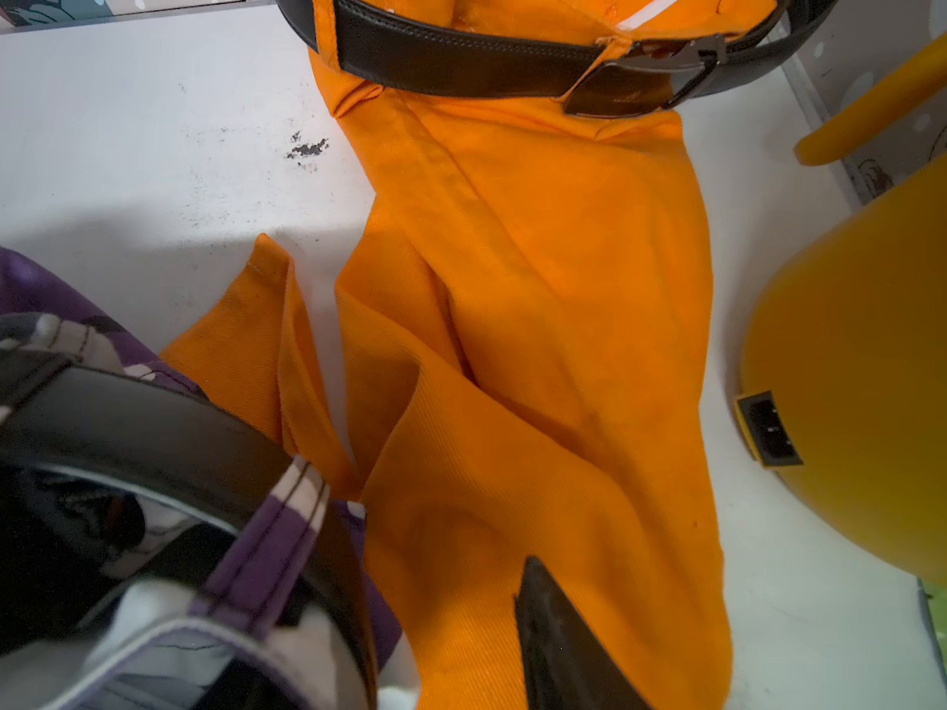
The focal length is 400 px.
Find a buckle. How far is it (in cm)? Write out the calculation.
Pixel: (635, 84)
Endpoints: (565, 97), (723, 58)
Apparent size = sqrt((723 - 565)^2 + (97 - 58)^2) = 163 px
True size: about 8.8 cm
Distance from the camera = focal length * true size / apparent size = 400 * 8.8 / 163 = 21.6 cm
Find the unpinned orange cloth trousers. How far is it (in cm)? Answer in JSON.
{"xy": [525, 282], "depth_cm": 18.0}
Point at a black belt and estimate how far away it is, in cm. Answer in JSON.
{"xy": [410, 55], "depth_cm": 19.6}
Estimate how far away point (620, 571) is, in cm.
13.4
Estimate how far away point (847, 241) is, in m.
0.165
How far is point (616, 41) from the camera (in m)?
0.195
